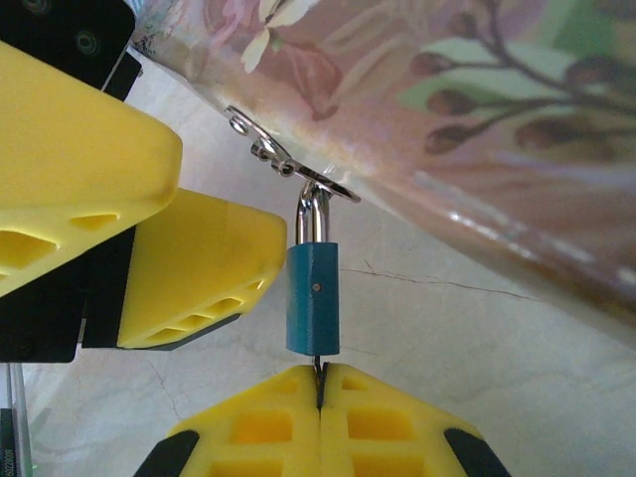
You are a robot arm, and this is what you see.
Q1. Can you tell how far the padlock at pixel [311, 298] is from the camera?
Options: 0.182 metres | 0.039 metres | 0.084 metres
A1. 0.084 metres

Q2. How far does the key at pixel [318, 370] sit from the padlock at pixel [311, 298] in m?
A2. 0.016 metres

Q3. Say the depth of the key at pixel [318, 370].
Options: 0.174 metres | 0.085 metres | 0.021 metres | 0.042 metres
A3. 0.085 metres

